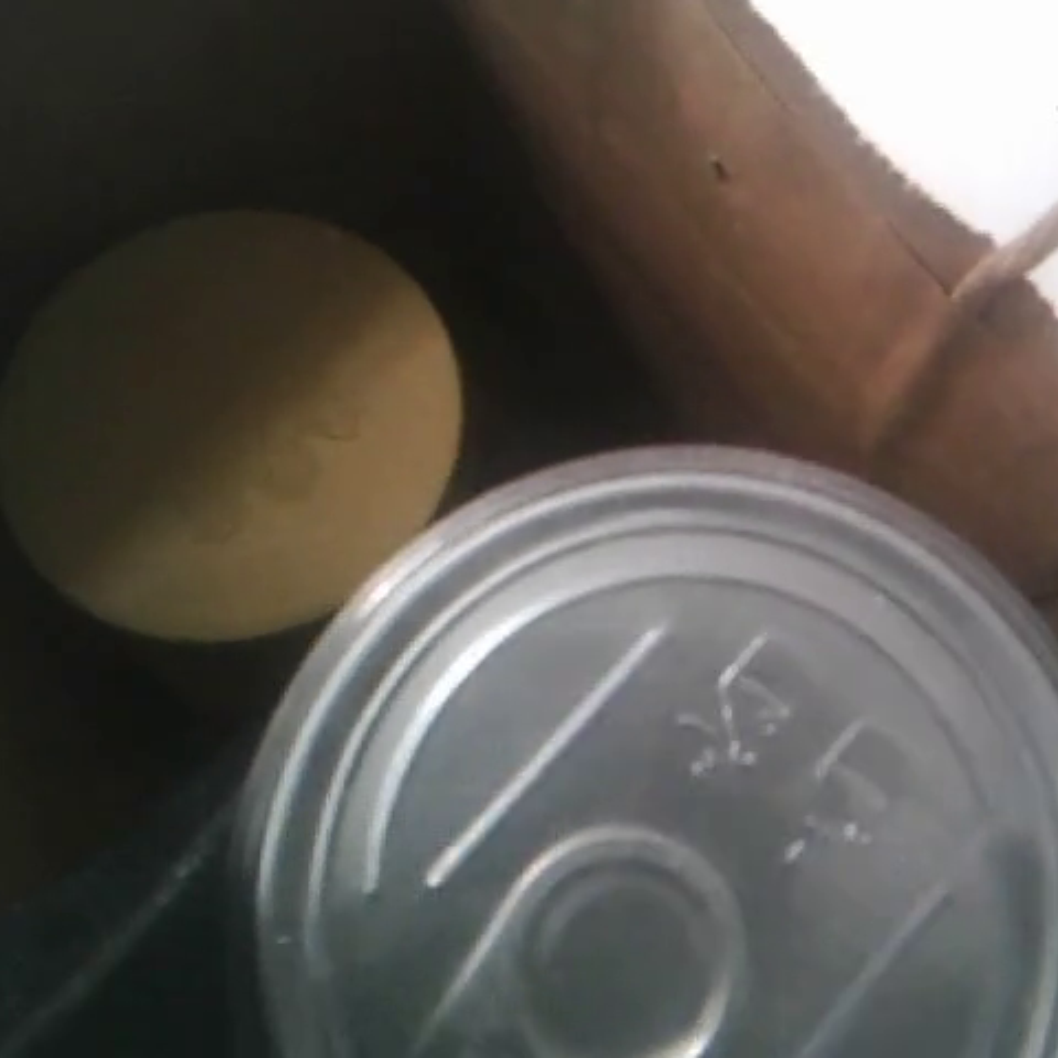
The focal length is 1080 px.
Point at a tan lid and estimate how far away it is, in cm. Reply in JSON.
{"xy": [232, 419], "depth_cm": 21.0}
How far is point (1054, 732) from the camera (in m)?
0.096
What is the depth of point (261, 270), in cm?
21.8
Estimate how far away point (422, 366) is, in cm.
21.5
